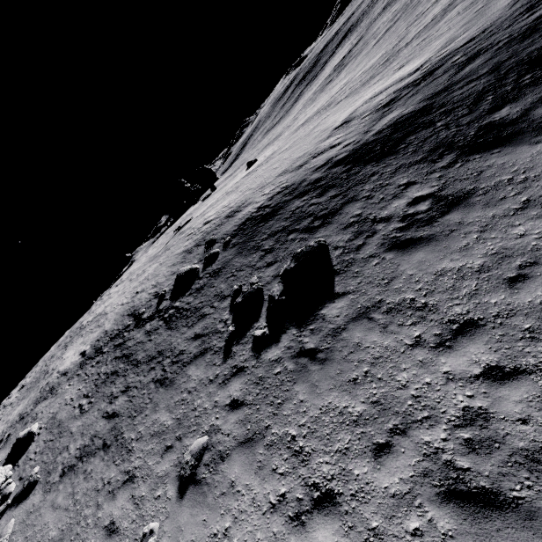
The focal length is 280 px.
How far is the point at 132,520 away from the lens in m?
6.85

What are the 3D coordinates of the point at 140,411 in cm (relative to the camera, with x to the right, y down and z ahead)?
(-459, 493, 984)

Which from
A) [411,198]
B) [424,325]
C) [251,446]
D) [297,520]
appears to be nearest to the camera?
[297,520]

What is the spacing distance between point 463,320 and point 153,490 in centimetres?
841

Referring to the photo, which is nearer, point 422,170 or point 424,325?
point 424,325

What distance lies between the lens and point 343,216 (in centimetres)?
1090

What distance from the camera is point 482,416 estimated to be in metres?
4.43

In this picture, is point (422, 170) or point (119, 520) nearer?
point (119, 520)

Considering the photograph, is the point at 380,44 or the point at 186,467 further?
the point at 380,44

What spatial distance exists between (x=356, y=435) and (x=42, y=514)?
10458mm

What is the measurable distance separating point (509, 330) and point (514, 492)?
252cm

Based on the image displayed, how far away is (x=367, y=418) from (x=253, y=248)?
961 cm

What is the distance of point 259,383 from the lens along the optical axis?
25.3 ft

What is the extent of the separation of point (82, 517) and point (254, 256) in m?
10.3

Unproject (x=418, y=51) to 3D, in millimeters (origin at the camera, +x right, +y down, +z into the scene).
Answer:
(9638, -14361, 18576)

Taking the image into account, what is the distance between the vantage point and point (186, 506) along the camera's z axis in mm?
6326

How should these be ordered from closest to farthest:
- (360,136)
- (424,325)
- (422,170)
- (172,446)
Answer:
(424,325)
(172,446)
(422,170)
(360,136)

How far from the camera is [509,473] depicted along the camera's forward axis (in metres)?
3.83

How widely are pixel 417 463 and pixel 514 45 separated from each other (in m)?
15.0

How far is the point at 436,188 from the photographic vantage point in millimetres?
8666

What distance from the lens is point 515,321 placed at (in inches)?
199

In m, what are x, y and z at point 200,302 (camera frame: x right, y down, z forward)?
(-3.33, 1.47, 13.22)

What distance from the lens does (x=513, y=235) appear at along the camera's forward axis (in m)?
6.16
